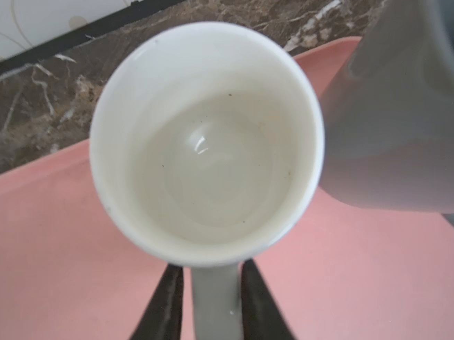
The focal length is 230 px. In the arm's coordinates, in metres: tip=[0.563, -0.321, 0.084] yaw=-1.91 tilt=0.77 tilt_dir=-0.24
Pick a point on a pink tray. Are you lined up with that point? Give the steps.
Pink tray: at (14, 266)
Going straight down, the gripper lands at: (217, 252)
Offset right in the image ~ -0.142 m
Offset up in the image ~ -0.009 m
Image right, in the arm's axes = (cos(yaw), sin(yaw)) = (cos(-1.91), sin(-1.91)) = (-0.333, -0.943)
Image up, in the arm's axes = (-sin(yaw), cos(yaw)) = (0.943, -0.333)
Move = offset right * image right + offset up * image up = -0.142 * (-0.333, -0.943) + (-0.009) * (0.943, -0.333) = (0.039, 0.137) m
New position = tip + move = (0.563, -0.321) + (0.039, 0.137) = (0.602, -0.184) m
Distance to move = sqrt(0.039**2 + 0.137**2) = 0.142 m
Lined up (within 0.02 m)? 0.142 >= 0.02, so no
